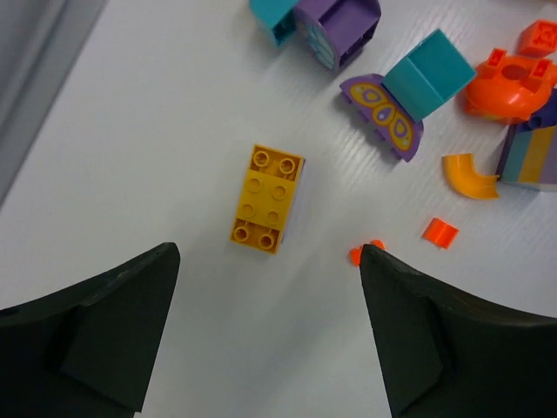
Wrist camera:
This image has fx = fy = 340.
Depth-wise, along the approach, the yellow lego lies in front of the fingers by 0.07 meters.
